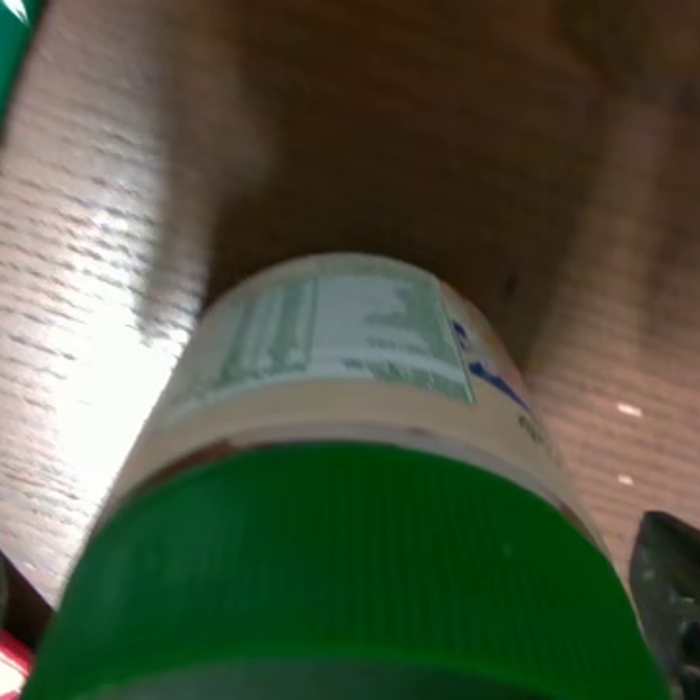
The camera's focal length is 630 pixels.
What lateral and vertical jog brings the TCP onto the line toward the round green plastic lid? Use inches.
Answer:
Right by 0.2 inches; up by 1.4 inches.
